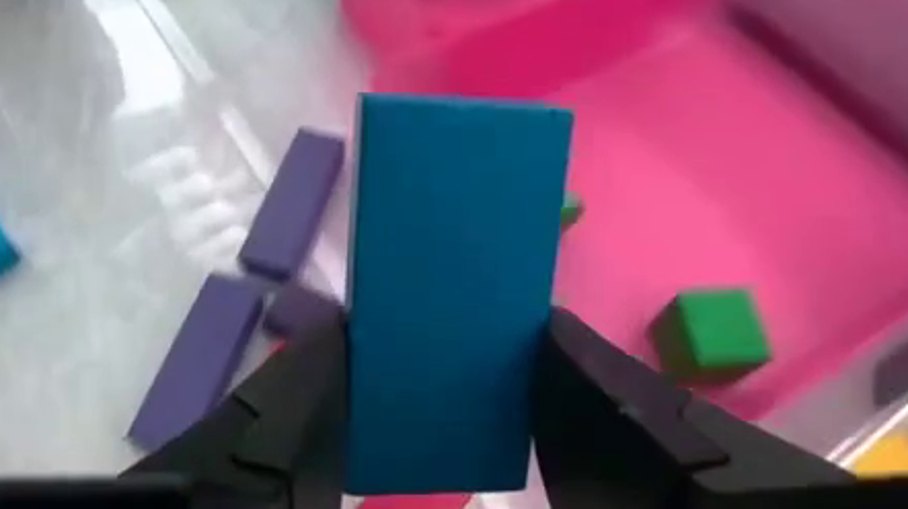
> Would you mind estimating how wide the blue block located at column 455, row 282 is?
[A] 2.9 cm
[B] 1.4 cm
A
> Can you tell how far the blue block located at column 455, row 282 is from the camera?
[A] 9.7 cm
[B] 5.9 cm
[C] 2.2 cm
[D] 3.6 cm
A
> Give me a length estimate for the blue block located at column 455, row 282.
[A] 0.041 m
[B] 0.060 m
B
